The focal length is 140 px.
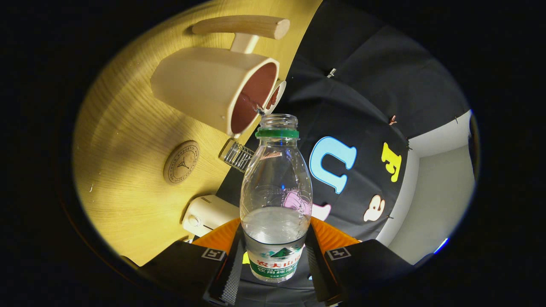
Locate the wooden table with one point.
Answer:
(123, 204)

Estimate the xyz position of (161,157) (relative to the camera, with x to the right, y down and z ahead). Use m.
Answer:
(-0.140, -0.002, 0.128)

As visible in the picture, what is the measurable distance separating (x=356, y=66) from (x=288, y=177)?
1.114 meters

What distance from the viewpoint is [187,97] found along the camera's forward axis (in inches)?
2.43

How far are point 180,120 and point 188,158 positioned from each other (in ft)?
0.260

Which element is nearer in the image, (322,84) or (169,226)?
(169,226)

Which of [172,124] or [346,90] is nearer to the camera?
[172,124]

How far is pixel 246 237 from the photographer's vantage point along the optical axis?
0.327 ft

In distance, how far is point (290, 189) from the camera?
0.309ft

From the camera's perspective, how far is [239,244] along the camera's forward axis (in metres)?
0.087

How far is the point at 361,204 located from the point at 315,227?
890 mm

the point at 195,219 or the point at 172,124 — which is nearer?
the point at 172,124

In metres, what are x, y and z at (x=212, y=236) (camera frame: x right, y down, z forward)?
(-0.053, 0.074, 0.090)

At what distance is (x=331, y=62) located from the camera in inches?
27.87

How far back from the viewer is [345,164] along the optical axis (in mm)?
773

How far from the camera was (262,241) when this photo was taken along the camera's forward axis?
0.300 ft

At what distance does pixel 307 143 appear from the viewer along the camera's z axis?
0.751 m

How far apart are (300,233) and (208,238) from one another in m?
0.075

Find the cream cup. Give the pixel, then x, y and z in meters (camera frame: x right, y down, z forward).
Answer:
(204, 85), at (-0.036, -0.042, 0.054)
